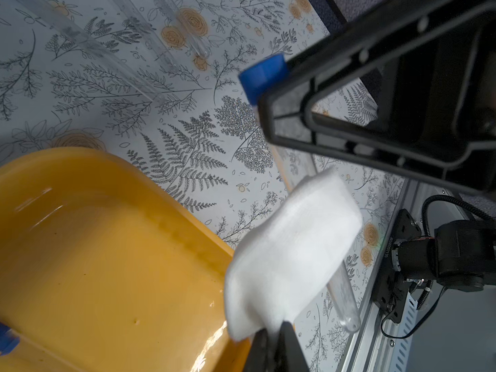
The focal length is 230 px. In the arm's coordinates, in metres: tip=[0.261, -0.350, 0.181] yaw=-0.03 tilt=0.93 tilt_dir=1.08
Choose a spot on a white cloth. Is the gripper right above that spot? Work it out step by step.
White cloth: pixel (289, 255)
Where the gripper would land: (187, 305)
Error right in the picture ≈ 0.000 m
Error up in the picture ≈ 0.028 m
Picture right, in the arm's axes = (cos(yaw), sin(yaw)) = (cos(-0.03), sin(-0.03)) = (1.000, -0.030)
Picture up, in the arm's axes = (-sin(yaw), cos(yaw)) = (0.030, 1.000)
Move = error right × picture right + error up × picture up = 0.000 × (1.000, -0.030) + 0.028 × (0.030, 1.000) = (0.001, 0.028) m
Target = tip + move = (0.261, -0.350) + (0.001, 0.028) = (0.262, -0.322) m
Length of the move = √(0.001² + 0.028²) = 0.028 m
Lined up (within 0.02 m)? 0.028 ≥ 0.02, so no
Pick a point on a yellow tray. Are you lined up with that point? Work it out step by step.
Yellow tray: pixel (77, 255)
Where the gripper would land: (187, 305)
Error right in the picture ≈ -0.094 m
Error up in the picture ≈ 0.039 m
Picture right, in the arm's axes = (cos(yaw), sin(yaw)) = (cos(-0.03), sin(-0.03)) = (1.000, -0.030)
Picture up, in the arm's axes = (-sin(yaw), cos(yaw)) = (0.030, 1.000)
Move = error right × picture right + error up × picture up = -0.094 × (1.000, -0.030) + 0.039 × (0.030, 1.000) = (-0.093, 0.042) m
Target = tip + move = (0.261, -0.350) + (-0.093, 0.042) = (0.168, -0.308) m
Length of the move = √((-0.093)² + 0.042²) = 0.102 m
Lined up (within 0.02 m)? 0.102 ≥ 0.02, so no
